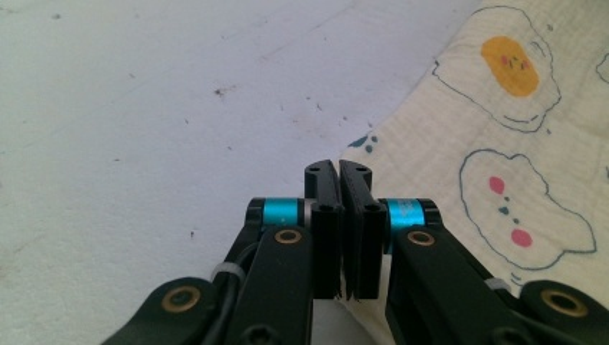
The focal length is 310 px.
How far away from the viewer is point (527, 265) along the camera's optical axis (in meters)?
0.109

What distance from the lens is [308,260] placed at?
0.208 ft

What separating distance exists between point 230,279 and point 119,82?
0.566 ft

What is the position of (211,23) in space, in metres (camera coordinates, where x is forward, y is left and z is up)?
(0.226, 0.068, 0.108)

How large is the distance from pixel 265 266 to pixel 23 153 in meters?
0.164

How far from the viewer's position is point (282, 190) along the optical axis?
14.4 centimetres

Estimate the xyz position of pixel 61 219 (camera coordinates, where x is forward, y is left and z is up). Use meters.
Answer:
(0.134, 0.105, -0.020)

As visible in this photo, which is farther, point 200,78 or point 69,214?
point 200,78

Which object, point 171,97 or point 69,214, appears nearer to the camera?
point 69,214

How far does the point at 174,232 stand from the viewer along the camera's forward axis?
0.131 m

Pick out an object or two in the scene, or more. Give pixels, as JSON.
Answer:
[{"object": "cloth", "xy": [501, 144]}]

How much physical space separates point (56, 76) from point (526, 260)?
25.9 cm

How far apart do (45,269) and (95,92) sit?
105mm

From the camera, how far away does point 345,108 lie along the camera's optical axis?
0.177 m

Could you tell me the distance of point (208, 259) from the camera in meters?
0.125

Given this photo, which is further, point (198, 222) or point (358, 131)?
point (358, 131)

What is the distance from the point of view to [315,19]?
0.232 meters

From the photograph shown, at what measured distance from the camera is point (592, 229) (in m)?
0.127
